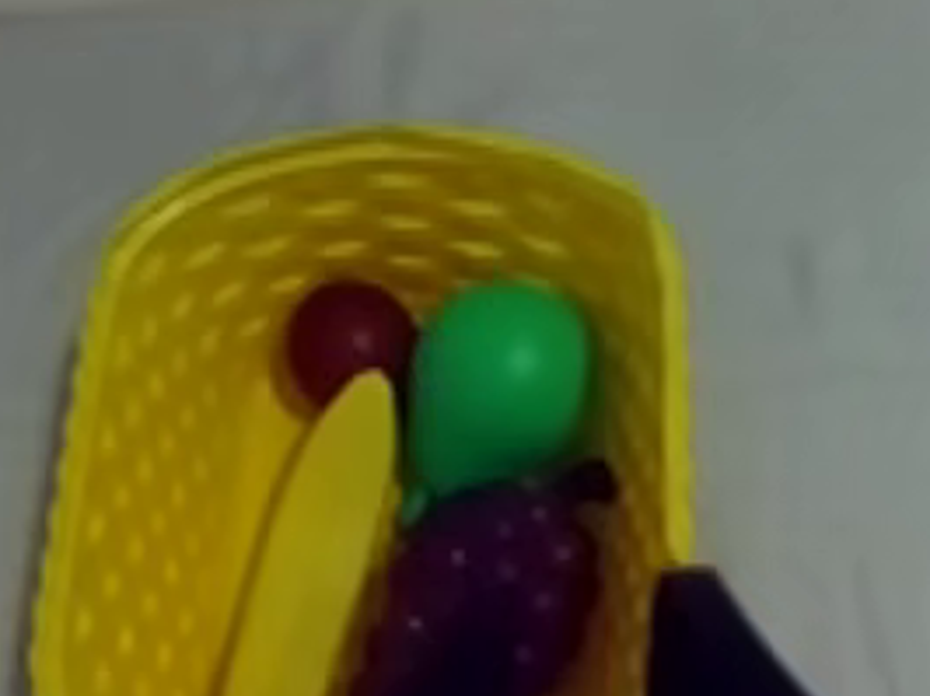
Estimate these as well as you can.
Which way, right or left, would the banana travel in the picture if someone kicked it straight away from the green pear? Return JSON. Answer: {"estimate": "left"}
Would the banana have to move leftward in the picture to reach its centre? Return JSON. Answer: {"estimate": "no"}
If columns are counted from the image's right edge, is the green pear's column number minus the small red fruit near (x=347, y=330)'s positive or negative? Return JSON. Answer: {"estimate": "negative"}
